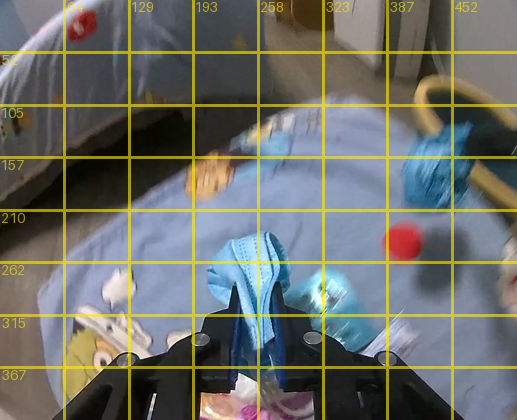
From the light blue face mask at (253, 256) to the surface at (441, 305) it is 16.5 centimetres.
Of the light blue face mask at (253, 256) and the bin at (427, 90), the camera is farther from the bin.
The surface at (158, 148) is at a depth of 68.1 centimetres.
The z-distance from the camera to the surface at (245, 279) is 11.5 centimetres.
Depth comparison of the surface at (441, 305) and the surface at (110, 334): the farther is the surface at (110, 334).
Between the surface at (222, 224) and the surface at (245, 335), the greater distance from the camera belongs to the surface at (222, 224).
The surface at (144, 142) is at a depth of 71.4 centimetres.
